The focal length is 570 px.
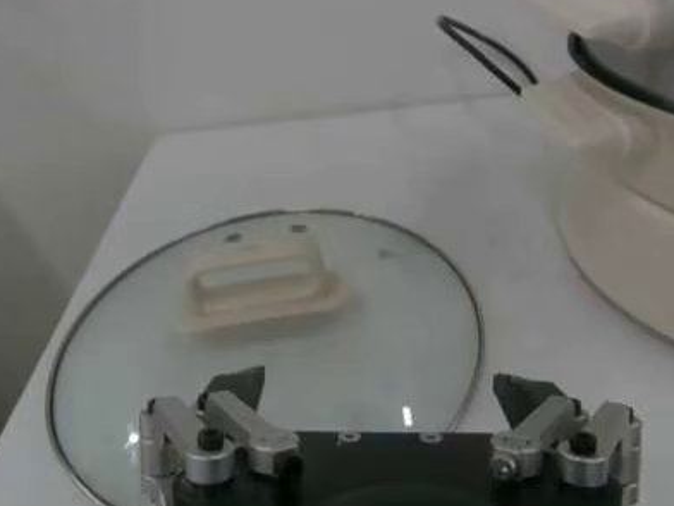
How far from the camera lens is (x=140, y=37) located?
592mm

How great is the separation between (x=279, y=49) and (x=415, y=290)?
33.8 cm

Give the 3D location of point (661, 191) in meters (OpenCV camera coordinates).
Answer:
(0.179, -0.034, 0.306)

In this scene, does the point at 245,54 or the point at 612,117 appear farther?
the point at 245,54

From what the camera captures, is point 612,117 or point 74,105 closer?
point 612,117

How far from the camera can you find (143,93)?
2.062ft

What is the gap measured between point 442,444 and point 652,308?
25.0cm

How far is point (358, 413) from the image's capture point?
32.9 cm

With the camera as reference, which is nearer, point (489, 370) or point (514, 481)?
point (514, 481)

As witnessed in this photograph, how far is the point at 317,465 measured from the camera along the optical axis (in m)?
0.15

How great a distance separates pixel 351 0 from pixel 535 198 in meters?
0.28

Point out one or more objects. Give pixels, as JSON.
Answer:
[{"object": "glass lid", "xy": [382, 348]}]

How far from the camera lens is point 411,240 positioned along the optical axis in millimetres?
448

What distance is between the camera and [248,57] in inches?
23.97

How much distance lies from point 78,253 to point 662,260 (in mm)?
684

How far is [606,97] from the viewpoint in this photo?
0.31 metres

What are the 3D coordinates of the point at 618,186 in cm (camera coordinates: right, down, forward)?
(16.9, -4.0, 33.3)

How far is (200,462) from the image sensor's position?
0.15m
